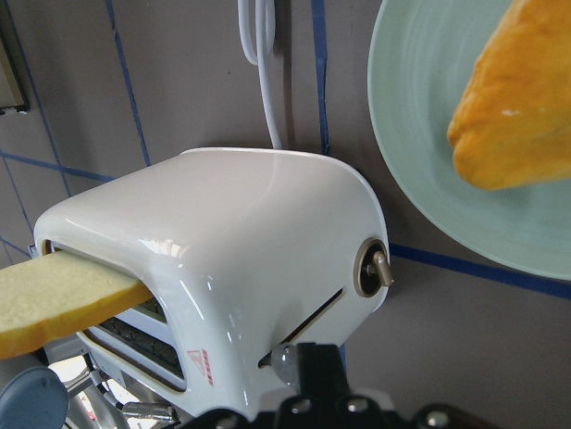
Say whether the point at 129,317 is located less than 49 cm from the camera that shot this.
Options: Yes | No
Yes
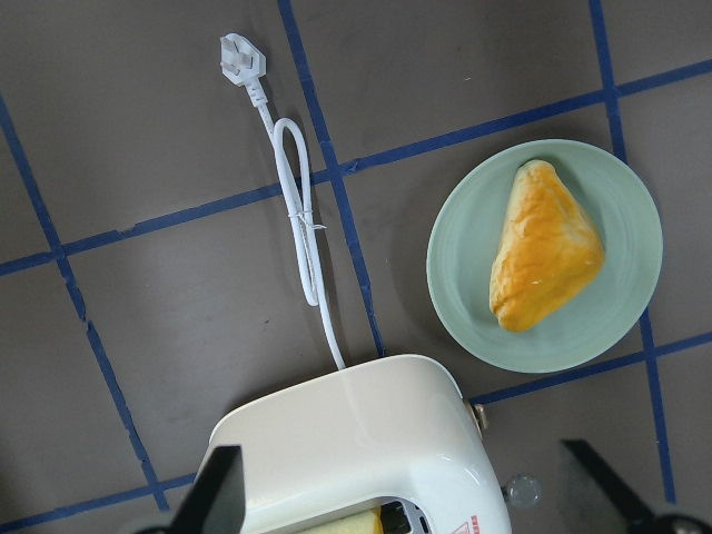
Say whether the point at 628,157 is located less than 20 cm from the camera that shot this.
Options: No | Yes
No
